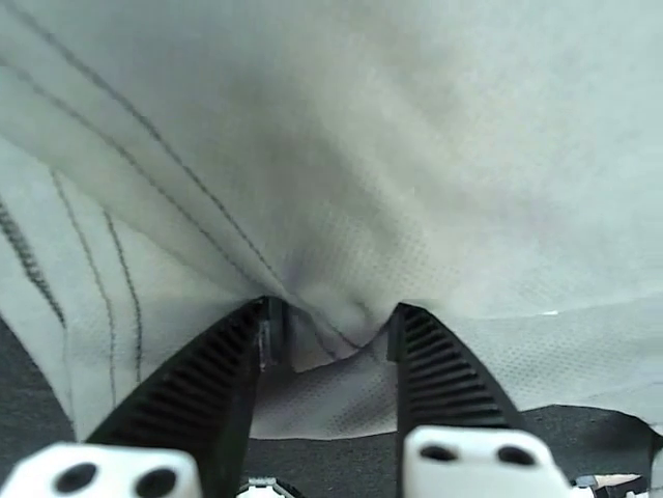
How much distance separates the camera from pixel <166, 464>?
8.3 centimeters from the camera.

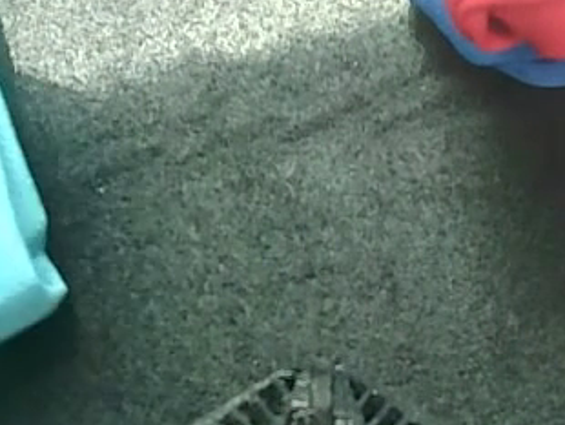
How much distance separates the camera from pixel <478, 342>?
13.9 centimeters from the camera.

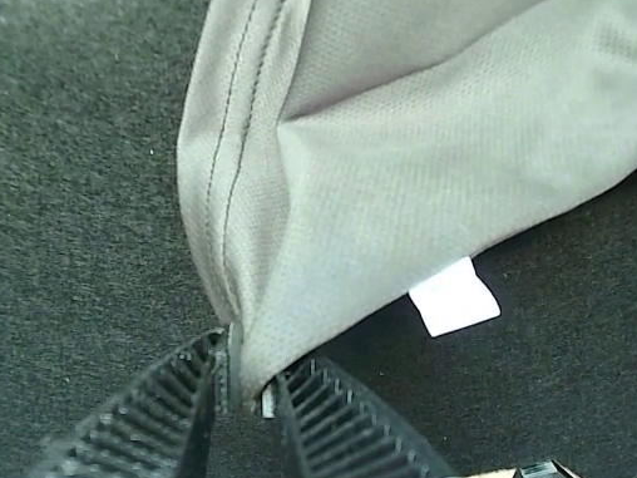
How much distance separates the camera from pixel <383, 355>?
19.5 centimeters from the camera.

